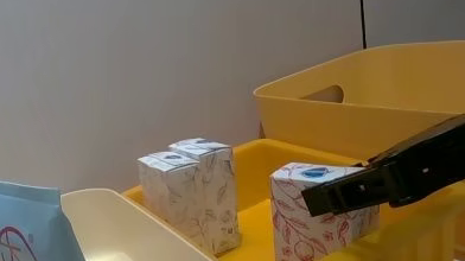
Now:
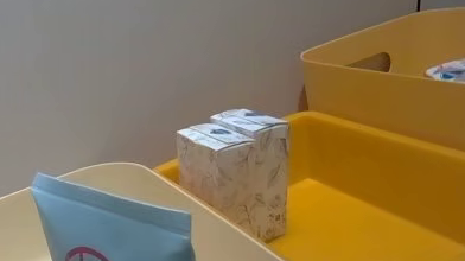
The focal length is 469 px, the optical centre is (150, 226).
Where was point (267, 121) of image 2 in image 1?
[212, 146]
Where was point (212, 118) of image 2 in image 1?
[170, 146]
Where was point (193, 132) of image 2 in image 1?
[151, 158]
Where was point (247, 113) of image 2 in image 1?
[198, 141]
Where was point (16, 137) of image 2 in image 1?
[1, 168]
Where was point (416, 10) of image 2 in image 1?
[364, 47]
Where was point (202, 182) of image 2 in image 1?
[158, 200]
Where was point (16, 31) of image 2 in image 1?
out of view
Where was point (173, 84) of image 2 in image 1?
[140, 120]
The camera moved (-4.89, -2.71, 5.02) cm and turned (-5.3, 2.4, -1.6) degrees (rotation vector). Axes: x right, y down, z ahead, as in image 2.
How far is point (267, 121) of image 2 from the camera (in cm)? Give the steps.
In image 1: (212, 146)
Lens distortion: small
Corrected for the turn = (212, 146) rotated by (5.3, -2.4, 1.6) degrees = (196, 103)
Shift in x = 196 - 267 = -71 px
Pixels from centre = 196 - 150 = 46 px
Depth = (focal length × move right - pixels from centre × move ahead) / shift = (469 × (-4.89) - 46 × 5.02) / (-71) = (-2293.41 - 230.92) / (-71) = -2524.33 / (-71) = 35.6 cm
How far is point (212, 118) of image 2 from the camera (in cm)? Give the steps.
In image 1: (170, 146)
Lens distortion: small
Corrected for the turn = (170, 146) rotated by (5.3, -2.4, 1.6) degrees = (153, 101)
Shift in x = 153 - 212 = -59 px
Pixels from centre = 153 - 150 = 3 px
Depth = (focal length × move right - pixels from centre × move ahead) / shift = (469 × (-4.89) - 3 × 5.02) / (-59) = (-2293.41 - 15.06) / (-59) = -2308.47 / (-59) = 39.1 cm
